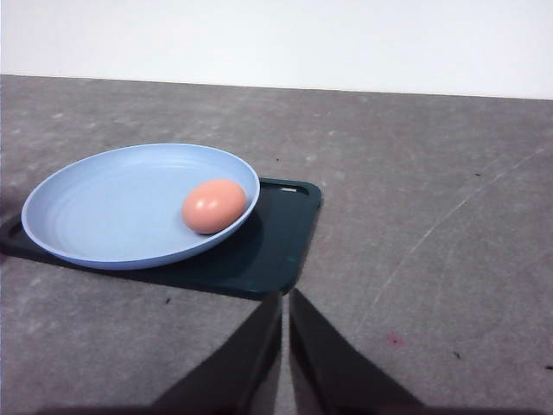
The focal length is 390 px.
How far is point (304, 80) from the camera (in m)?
0.70
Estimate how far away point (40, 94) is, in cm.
69.1
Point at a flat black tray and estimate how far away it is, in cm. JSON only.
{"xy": [269, 251], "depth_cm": 32.0}
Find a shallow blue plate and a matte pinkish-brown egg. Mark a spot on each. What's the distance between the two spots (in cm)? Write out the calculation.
Shallow blue plate: at (104, 212), depth ~ 36.0 cm
Matte pinkish-brown egg: at (214, 207), depth ~ 31.2 cm
Gap across the image ~ 10.9 cm
Depth gap = 36.0 - 31.2 = 4.8 cm
Straight-line distance = sqrt(gap across the image**2 + depth gap**2) = sqrt(10.9**2 + 4.8**2) = 11.9 cm
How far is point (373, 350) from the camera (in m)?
0.24
